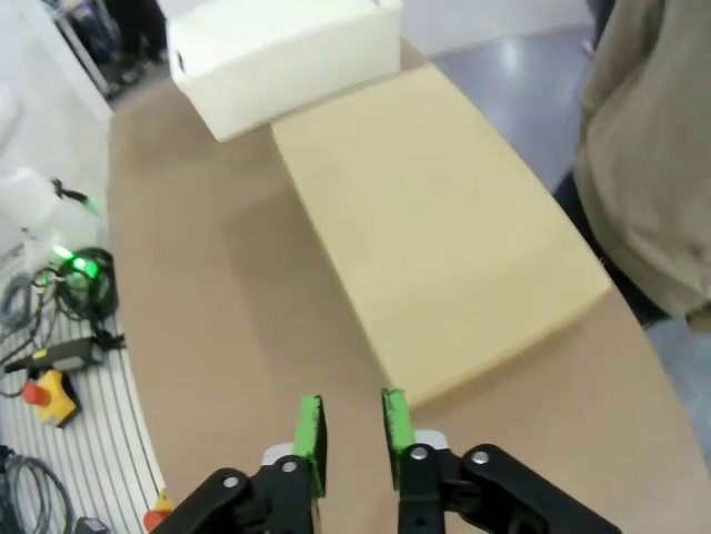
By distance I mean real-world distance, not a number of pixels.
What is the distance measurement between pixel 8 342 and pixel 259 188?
0.701 metres

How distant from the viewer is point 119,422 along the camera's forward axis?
1.887 ft

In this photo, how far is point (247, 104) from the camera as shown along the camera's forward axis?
0.565m

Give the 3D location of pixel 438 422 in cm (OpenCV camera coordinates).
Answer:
(8.7, 15.3, 39.8)

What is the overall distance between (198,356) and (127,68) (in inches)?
117.59

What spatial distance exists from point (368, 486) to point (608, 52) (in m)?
0.643

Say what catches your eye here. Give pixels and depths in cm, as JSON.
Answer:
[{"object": "box", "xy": [439, 239], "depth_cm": 35.2}]

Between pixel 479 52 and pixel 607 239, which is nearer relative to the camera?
pixel 607 239

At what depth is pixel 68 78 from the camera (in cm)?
131.6

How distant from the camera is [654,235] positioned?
0.455m

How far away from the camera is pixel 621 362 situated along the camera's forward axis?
39.2 centimetres

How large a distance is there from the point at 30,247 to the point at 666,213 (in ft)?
3.497

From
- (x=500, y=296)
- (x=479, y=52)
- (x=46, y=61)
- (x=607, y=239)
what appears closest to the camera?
(x=500, y=296)

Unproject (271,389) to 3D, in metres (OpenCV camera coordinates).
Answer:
(-0.093, 0.128, 0.436)

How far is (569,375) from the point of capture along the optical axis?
0.397 metres

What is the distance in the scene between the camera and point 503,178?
371 millimetres

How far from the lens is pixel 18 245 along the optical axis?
0.815 metres

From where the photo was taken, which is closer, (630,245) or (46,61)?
(630,245)
